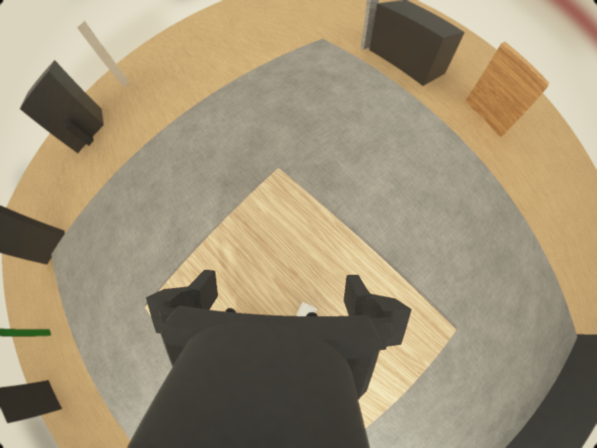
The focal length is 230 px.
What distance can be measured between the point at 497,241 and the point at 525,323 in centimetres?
22.3

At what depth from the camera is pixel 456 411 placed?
281mm

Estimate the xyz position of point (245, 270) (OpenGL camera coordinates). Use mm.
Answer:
(-92, -82, -391)

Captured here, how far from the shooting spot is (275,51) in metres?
1.852

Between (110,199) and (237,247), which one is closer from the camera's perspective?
(237,247)

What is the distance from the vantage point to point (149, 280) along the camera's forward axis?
1.309 ft

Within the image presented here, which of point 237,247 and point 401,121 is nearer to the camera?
point 237,247

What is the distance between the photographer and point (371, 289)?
36.7 cm

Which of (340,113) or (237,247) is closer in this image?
(237,247)

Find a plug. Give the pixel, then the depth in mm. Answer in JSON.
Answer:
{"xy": [305, 309], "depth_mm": 344}

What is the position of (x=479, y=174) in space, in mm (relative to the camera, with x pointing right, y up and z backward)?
(424, 116, -414)

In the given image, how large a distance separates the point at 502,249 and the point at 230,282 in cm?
57.4

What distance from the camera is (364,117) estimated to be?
467 mm

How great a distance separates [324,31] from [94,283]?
2.874 m

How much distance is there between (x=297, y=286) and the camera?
378 millimetres

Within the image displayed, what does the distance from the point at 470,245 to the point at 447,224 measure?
0.071m

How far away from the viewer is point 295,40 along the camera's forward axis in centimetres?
190.1

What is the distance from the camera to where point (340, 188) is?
0.423 meters
